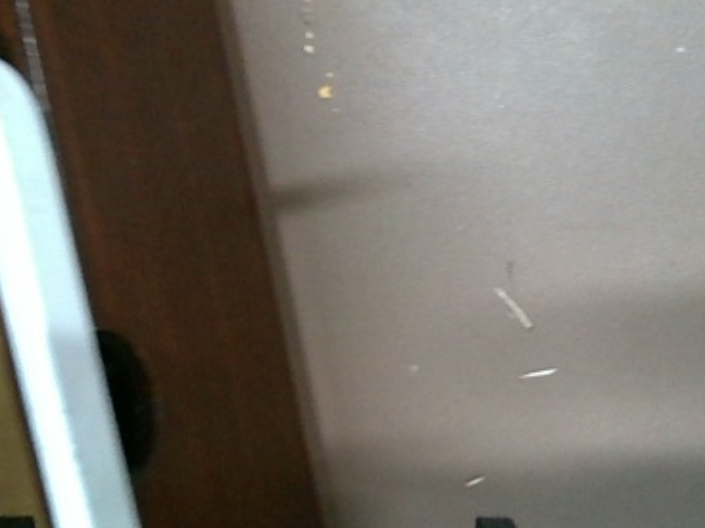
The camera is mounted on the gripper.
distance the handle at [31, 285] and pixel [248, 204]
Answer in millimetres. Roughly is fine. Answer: roughly 146 mm
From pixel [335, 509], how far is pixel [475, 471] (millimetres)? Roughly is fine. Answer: roughly 60 mm
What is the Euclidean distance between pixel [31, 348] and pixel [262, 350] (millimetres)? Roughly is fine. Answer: roughly 138 mm
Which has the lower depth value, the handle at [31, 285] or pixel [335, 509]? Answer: the handle at [31, 285]
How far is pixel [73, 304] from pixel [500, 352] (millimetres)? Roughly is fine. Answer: roughly 166 mm
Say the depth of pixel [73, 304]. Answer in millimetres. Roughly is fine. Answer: roughly 132 mm
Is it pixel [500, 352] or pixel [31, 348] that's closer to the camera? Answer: pixel [31, 348]
